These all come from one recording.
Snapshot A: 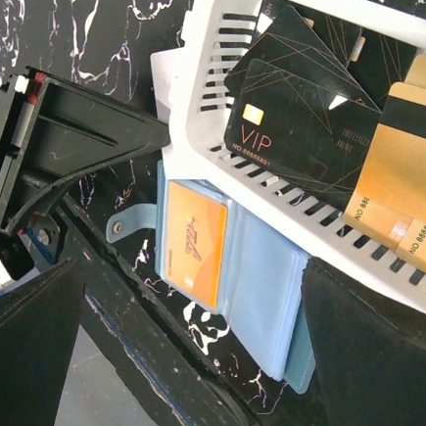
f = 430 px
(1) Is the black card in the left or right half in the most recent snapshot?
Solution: right
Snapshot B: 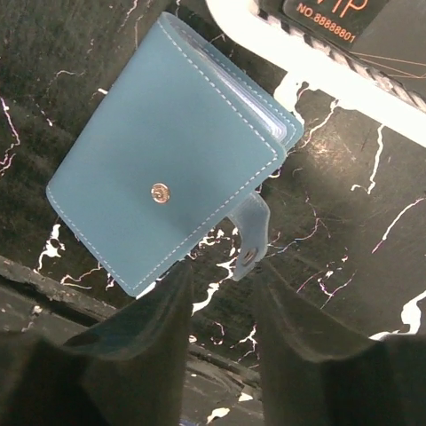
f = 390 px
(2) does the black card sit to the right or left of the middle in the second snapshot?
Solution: right
